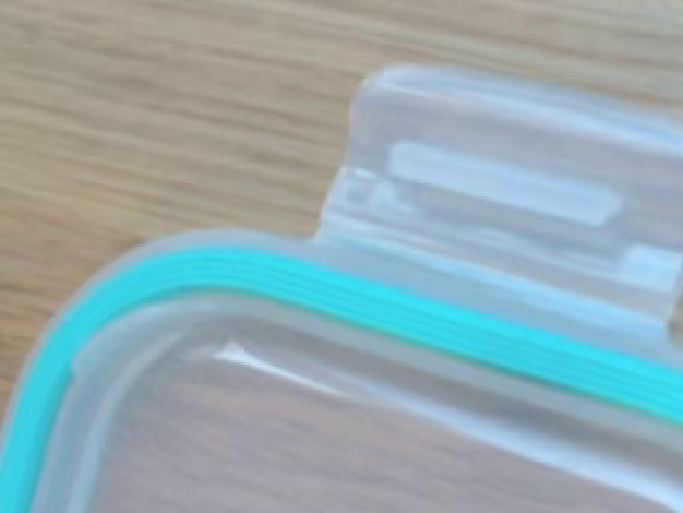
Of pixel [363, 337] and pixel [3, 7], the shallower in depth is pixel [363, 337].
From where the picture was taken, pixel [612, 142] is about 6.5in away.
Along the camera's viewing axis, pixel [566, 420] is 6.5in out.
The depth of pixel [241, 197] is 7.4in.
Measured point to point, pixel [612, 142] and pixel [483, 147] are 0.7in apart.
